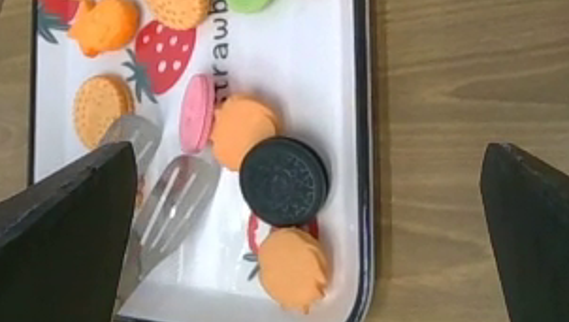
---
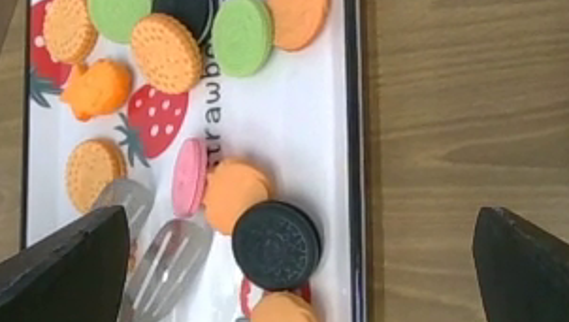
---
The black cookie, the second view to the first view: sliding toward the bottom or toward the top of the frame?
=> toward the top
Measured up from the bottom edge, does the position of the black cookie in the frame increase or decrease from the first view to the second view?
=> decrease
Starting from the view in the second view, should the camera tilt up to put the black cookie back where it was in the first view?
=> no
